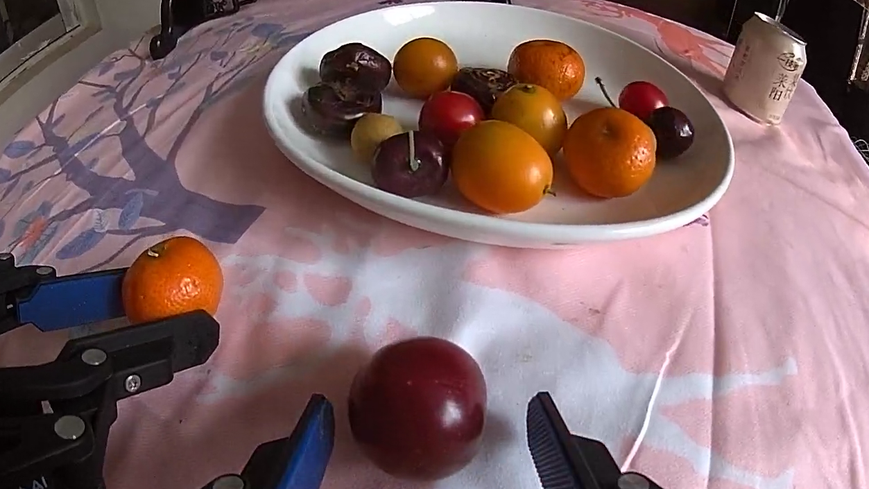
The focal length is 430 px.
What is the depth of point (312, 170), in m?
0.15
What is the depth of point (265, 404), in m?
0.13
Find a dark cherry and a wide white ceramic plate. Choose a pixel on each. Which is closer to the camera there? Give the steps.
Dark cherry: pixel (417, 168), depth: about 15.8 cm
Wide white ceramic plate: pixel (483, 31), depth: about 27.5 cm
Compare the depths: 15.8 < 27.5
Answer: dark cherry
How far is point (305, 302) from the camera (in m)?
0.15
